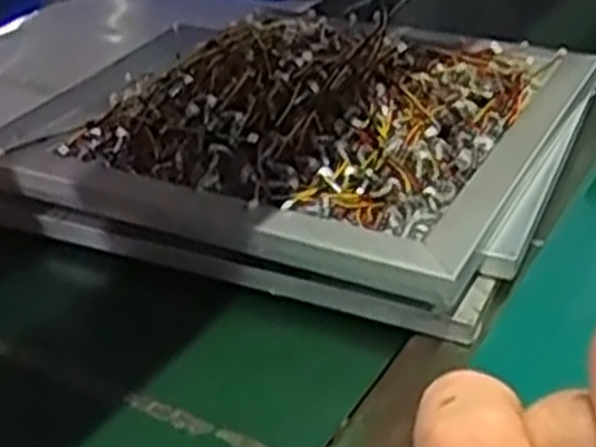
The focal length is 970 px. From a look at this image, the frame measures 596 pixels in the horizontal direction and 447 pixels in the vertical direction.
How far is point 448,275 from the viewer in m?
0.673

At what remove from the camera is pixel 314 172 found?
0.795m

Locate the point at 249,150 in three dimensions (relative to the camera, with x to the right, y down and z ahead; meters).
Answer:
(-0.040, -0.060, 0.806)

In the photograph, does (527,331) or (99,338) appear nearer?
(99,338)

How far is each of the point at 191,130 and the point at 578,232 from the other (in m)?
0.369

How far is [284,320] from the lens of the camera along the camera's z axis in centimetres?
78.2

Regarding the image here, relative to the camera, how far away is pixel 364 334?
76.0 cm

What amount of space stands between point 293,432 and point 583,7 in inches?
34.11

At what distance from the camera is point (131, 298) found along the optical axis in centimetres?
81.3

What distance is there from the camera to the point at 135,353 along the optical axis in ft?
2.671

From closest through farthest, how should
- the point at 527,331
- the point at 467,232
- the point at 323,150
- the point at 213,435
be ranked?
1. the point at 213,435
2. the point at 467,232
3. the point at 323,150
4. the point at 527,331

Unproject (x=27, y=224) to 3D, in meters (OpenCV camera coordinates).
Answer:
(-0.240, 0.001, 0.851)

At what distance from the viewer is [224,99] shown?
2.737 ft

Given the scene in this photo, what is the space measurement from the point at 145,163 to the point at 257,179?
10.6 cm

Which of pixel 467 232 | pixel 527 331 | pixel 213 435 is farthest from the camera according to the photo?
pixel 527 331

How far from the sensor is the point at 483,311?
2.429 ft

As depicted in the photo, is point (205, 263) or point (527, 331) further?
point (527, 331)

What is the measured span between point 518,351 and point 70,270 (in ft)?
1.421

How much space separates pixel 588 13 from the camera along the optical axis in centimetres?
138.5

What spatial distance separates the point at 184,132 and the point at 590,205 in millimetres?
396

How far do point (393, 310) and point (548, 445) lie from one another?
0.600m

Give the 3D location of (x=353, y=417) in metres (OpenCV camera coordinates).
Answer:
(0.037, 0.130, 0.640)
